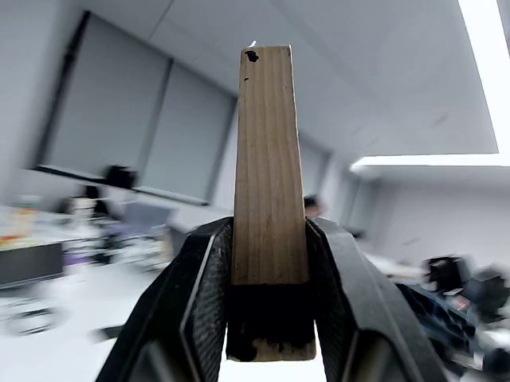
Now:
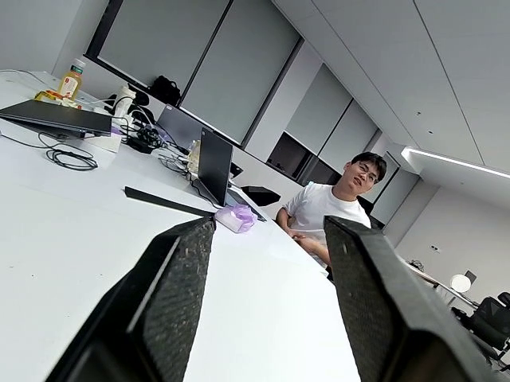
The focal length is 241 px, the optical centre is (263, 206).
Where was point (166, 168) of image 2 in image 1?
[139, 272]
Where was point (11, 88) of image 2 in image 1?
out of view
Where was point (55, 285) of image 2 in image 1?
out of view
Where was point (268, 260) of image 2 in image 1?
hidden
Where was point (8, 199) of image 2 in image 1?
out of view
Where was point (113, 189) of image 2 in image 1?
[90, 336]
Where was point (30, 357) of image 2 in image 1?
out of view
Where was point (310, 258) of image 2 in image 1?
hidden
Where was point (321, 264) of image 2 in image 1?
hidden
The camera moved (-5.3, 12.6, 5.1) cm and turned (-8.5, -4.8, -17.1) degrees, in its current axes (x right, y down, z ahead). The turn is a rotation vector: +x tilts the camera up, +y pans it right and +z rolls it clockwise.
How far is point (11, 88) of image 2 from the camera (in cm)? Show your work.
In image 1: out of view, so can't triangulate
Depth ≈ 77.4 cm
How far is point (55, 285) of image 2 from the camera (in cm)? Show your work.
In image 1: out of view, so can't triangulate
Depth ≈ 25.8 cm
